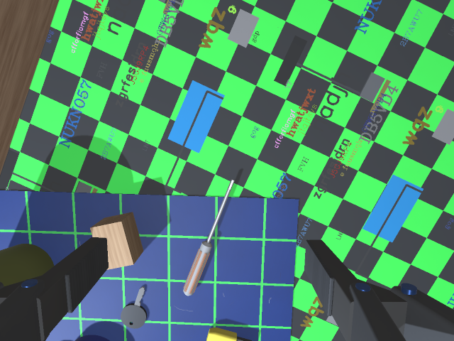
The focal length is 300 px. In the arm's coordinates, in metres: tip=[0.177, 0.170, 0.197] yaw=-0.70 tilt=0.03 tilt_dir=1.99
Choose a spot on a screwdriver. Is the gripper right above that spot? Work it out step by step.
Screwdriver: pixel (203, 252)
Spot straight below the gripper: (222, 186)
Offset right in the image: about -0.018 m
Offset up in the image: about -0.065 m
Image right, in the arm's axes = (cos(yaw), sin(yaw)) = (cos(-0.70), sin(-0.70)) = (0.765, -0.644)
Image up, in the arm's axes = (-sin(yaw), cos(yaw)) = (0.644, 0.765)
Move = offset right * image right + offset up * image up = -0.018 * (0.765, -0.644) + (-0.065) * (0.644, 0.765) = (-0.056, -0.038) m
Target = tip + move = (0.177, 0.170) + (-0.056, -0.038) = (0.121, 0.132) m
Length of the move = sqrt((-0.056)^2 + (-0.038)^2) = 0.068 m
Lined up (within 0.02 m)? 0.068 >= 0.02, so no
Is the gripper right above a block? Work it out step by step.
Block: pixel (120, 239)
Spot straight below the gripper: (222, 186)
Offset right in the image: about -0.095 m
Offset up in the image: about -0.046 m
Image right, in the arm's axes = (cos(yaw), sin(yaw)) = (cos(-0.70), sin(-0.70)) = (0.765, -0.644)
Image up, in the arm's axes = (-sin(yaw), cos(yaw)) = (0.644, 0.765)
Move = offset right * image right + offset up * image up = -0.095 * (0.765, -0.644) + (-0.046) * (0.644, 0.765) = (-0.102, 0.026) m
Target = tip + move = (0.177, 0.170) + (-0.102, 0.026) = (0.075, 0.196) m
Length of the move = sqrt((-0.102)^2 + 0.026^2) = 0.105 m
Lined up (within 0.02 m)? 0.105 >= 0.02, so no
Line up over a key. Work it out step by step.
Key: pixel (135, 312)
Spot straight below the gripper: (222, 186)
Offset right in the image: about -0.094 m
Offset up in the image: about -0.139 m
Image right, in the arm's axes = (cos(yaw), sin(yaw)) = (cos(-0.70), sin(-0.70)) = (0.765, -0.644)
Image up, in the arm's axes = (-sin(yaw), cos(yaw)) = (0.644, 0.765)
Move = offset right * image right + offset up * image up = -0.094 * (0.765, -0.644) + (-0.139) * (0.644, 0.765) = (-0.161, -0.046) m
Target = tip + move = (0.177, 0.170) + (-0.161, -0.046) = (0.016, 0.124) m
Length of the move = sqrt((-0.161)^2 + (-0.046)^2) = 0.167 m
Lined up before the move (within 0.02 m)? 0.167 >= 0.02, so no
